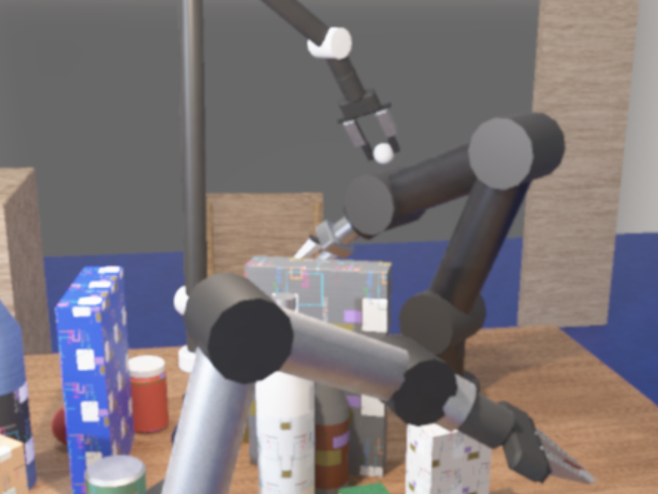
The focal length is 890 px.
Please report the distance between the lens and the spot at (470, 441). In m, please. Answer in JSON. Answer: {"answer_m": 1.10}
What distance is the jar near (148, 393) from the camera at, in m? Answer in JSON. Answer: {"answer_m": 1.39}
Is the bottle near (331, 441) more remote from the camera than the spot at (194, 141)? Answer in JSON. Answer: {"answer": false}
